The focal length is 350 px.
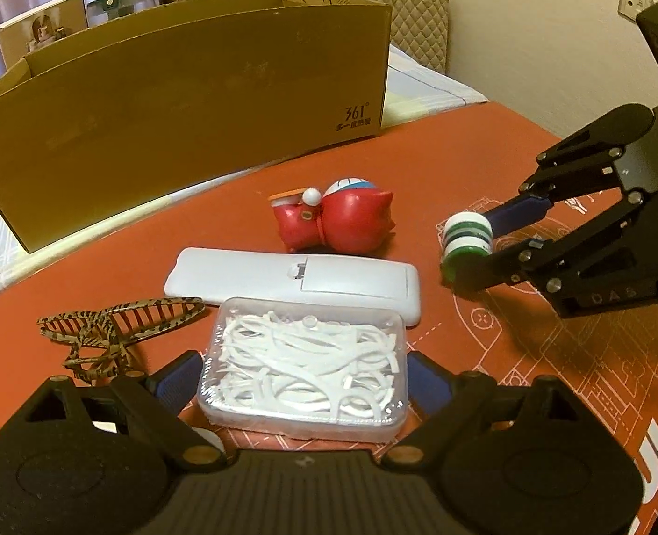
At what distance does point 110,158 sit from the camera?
19.6 centimetres

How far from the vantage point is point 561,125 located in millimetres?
711

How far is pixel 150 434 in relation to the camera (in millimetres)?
63

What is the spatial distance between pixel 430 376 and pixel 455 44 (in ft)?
3.403

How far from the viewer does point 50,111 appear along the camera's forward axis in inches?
5.74

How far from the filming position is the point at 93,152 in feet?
0.605

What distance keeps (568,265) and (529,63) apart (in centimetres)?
88.3

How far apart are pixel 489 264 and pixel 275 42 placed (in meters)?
0.193

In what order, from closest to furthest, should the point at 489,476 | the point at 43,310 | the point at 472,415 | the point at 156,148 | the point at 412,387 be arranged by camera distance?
the point at 489,476 → the point at 472,415 → the point at 412,387 → the point at 43,310 → the point at 156,148

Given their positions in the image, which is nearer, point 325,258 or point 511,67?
point 325,258

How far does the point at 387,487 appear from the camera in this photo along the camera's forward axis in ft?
0.169

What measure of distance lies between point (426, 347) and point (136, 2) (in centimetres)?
56.1

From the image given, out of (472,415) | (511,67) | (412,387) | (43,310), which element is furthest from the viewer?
(511,67)

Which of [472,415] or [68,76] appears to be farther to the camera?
[68,76]

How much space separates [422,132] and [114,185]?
0.940 ft

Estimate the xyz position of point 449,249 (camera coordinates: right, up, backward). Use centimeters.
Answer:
(6.6, 1.0, -18.4)

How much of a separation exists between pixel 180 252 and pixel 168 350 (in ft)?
0.234

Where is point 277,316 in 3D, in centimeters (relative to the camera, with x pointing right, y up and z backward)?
(-2.2, -2.1, -15.0)

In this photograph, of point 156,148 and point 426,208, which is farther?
point 426,208

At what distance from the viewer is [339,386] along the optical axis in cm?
13.4

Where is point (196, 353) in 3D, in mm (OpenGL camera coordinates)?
(-52, -34, -128)

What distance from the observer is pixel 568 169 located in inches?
5.97

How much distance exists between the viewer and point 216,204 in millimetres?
242
